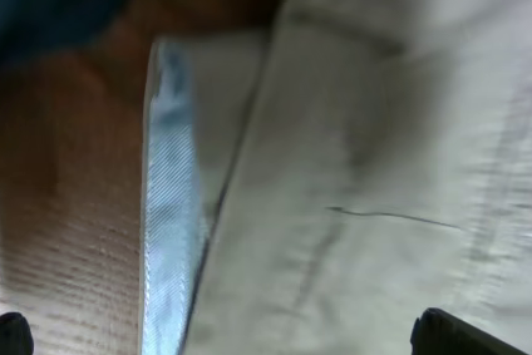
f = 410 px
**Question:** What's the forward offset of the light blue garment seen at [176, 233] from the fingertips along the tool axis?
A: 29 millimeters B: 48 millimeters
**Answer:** B: 48 millimeters

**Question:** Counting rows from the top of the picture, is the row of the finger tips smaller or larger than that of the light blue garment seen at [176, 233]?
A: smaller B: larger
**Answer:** B: larger

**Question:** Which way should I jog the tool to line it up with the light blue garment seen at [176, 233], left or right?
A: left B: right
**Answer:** A: left

